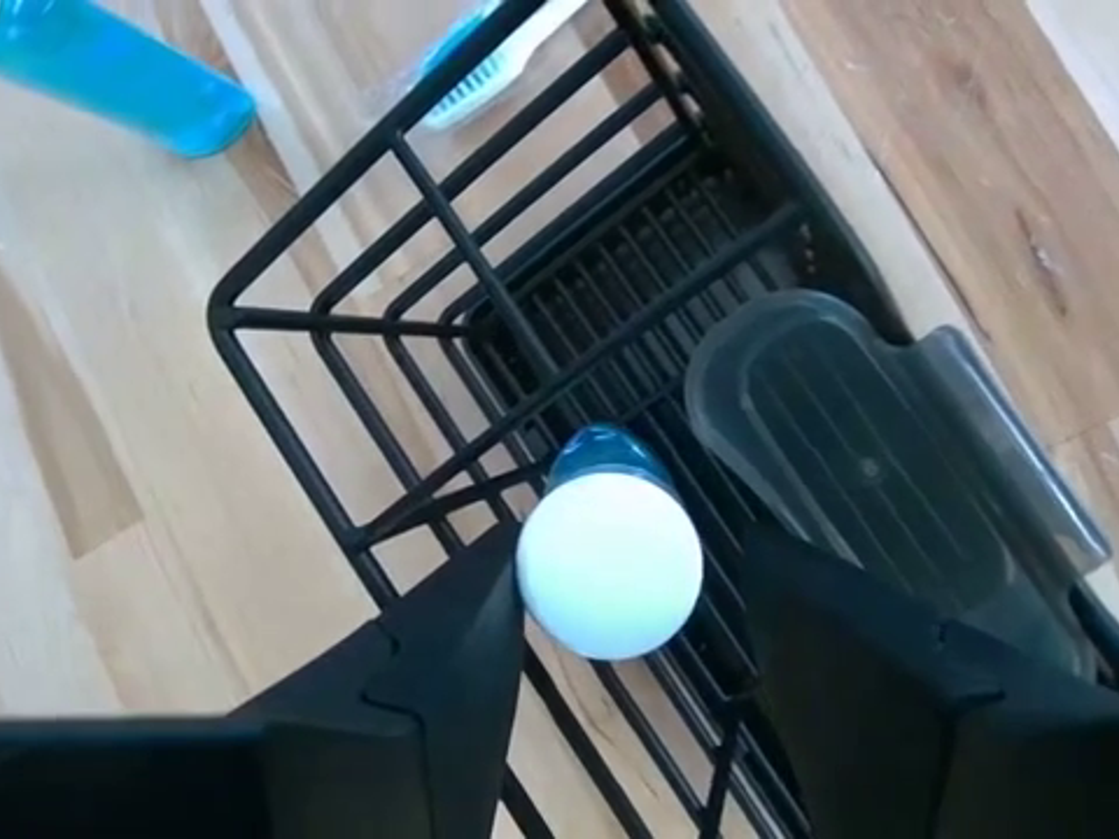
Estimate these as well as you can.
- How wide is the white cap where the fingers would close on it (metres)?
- 0.021 m.
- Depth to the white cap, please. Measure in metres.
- 0.088 m.
